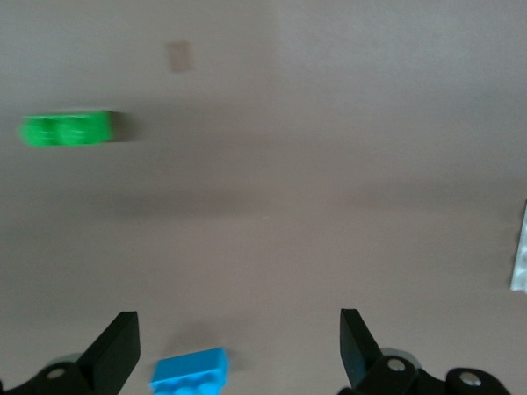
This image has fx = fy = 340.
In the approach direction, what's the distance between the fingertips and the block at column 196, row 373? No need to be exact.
27 cm
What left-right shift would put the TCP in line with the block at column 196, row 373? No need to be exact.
8 cm to the left
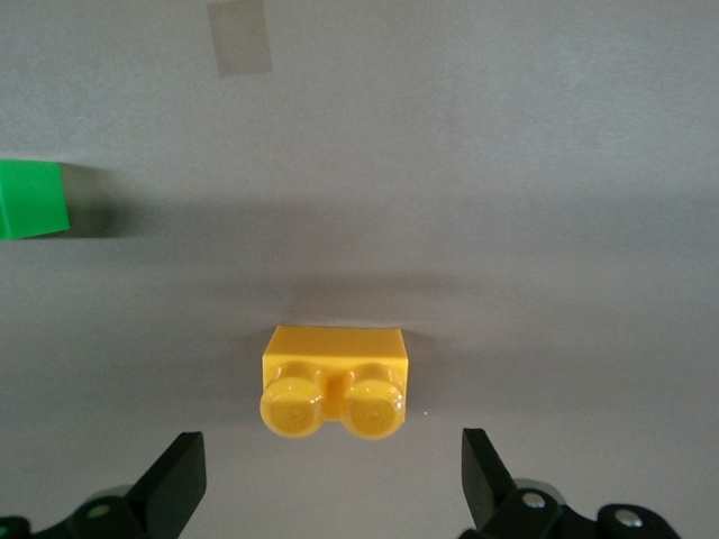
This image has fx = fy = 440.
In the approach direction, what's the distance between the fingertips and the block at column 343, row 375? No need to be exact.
3 cm
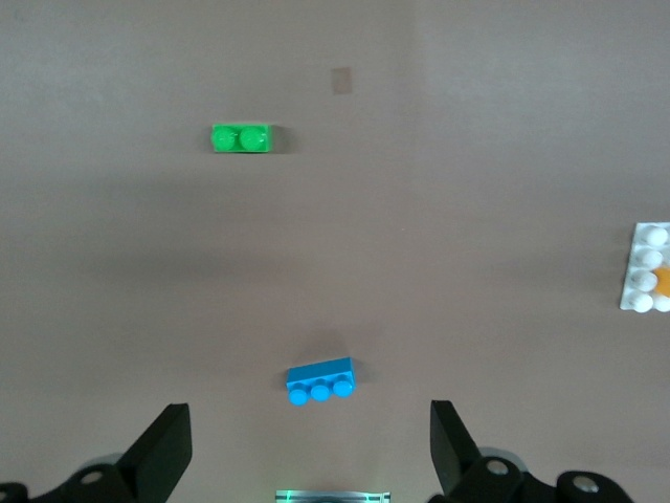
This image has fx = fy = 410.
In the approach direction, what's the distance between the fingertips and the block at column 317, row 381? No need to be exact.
40 cm
